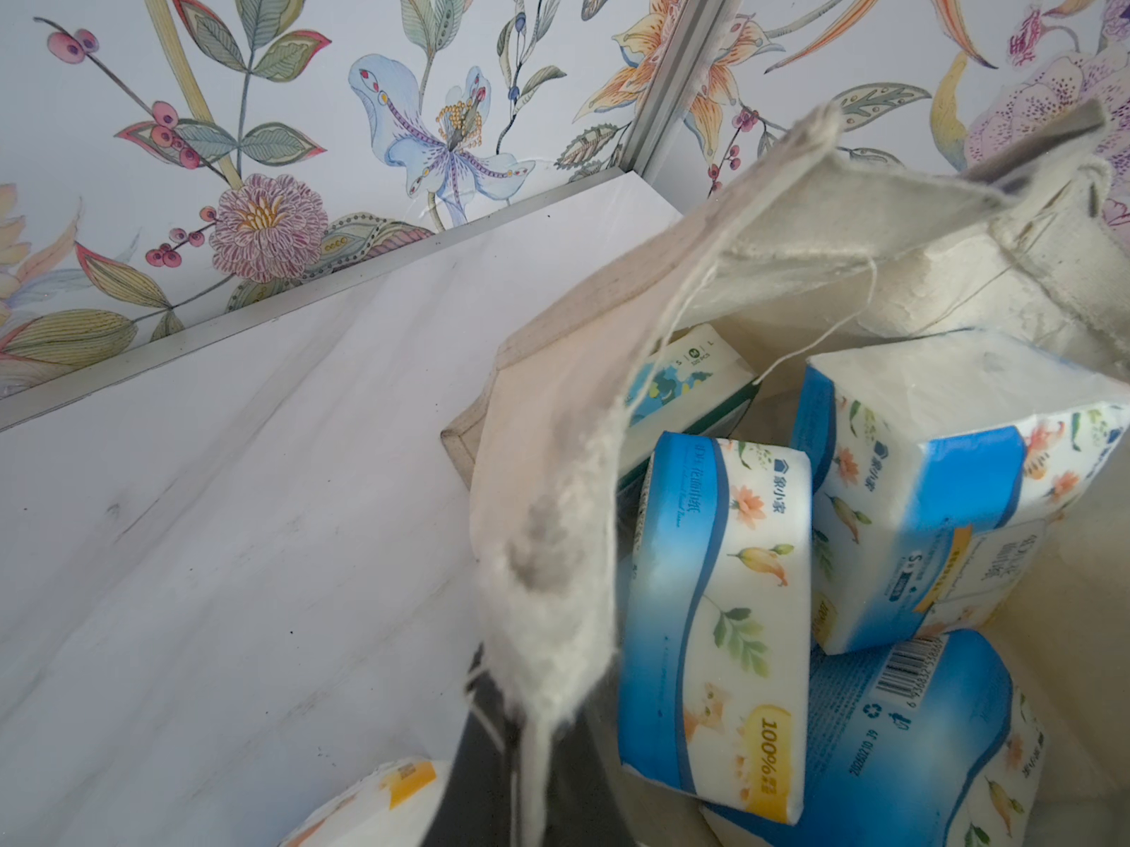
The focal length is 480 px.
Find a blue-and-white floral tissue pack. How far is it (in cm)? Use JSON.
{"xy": [958, 433], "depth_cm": 17.1}
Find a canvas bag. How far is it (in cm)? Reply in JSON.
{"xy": [991, 248], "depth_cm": 17.4}
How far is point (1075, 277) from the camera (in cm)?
17.0
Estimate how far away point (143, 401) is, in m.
0.305
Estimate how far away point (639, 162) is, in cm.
62.9
